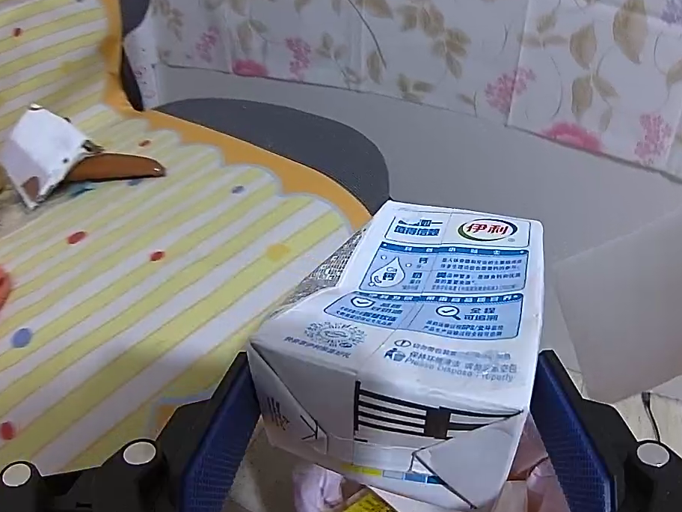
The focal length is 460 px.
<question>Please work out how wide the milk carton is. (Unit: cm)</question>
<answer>6.1 cm</answer>
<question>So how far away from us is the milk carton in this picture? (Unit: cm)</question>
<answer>9.2 cm</answer>
